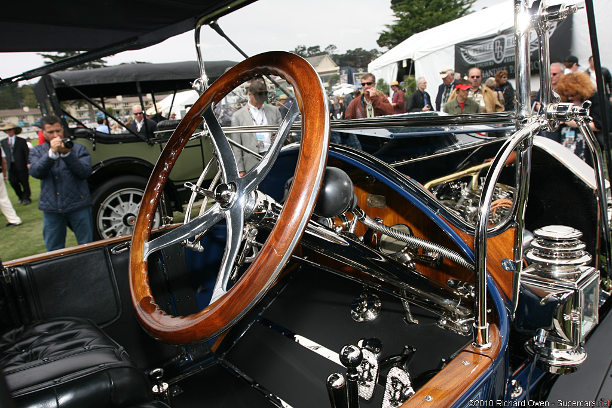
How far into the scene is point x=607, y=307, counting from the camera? 2.39m.
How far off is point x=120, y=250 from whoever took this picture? 2.54m.
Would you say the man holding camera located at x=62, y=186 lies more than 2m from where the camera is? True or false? True.
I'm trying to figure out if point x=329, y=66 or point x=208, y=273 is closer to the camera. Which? Point x=329, y=66.
